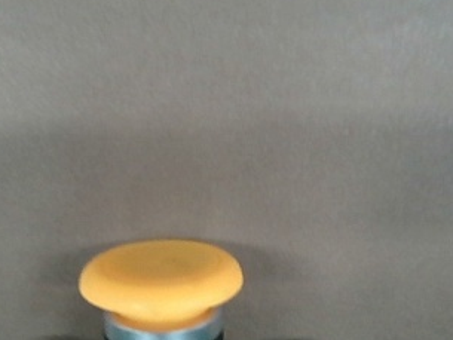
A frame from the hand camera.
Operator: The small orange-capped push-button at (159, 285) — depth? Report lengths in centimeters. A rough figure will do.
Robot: 13cm
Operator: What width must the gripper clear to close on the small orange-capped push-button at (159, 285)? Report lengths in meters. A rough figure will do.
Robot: 0.04m
